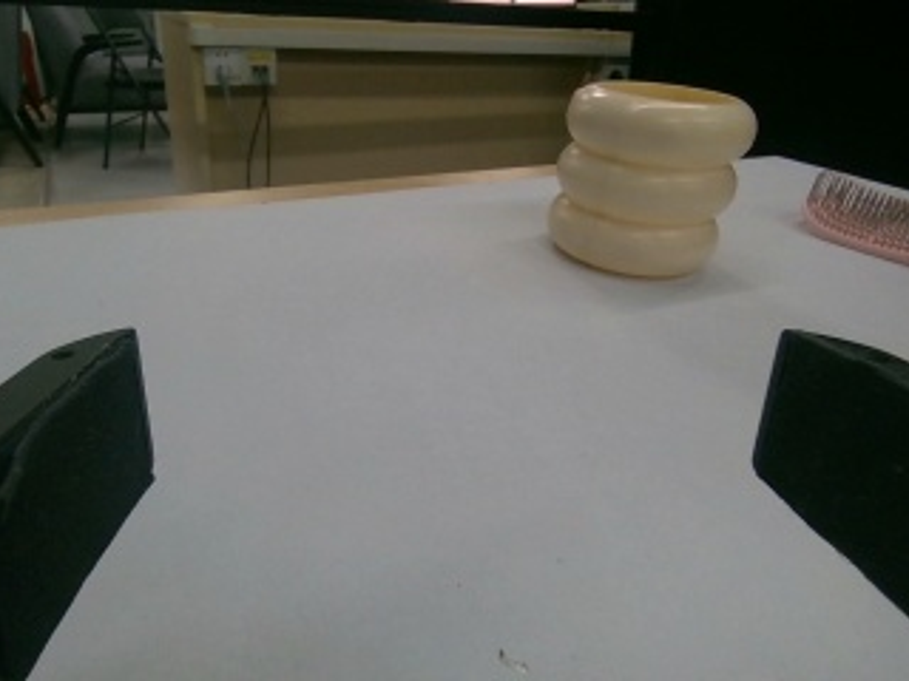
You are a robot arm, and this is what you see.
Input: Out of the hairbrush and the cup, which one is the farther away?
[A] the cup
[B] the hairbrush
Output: B
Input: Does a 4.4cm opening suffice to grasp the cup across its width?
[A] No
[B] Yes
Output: A
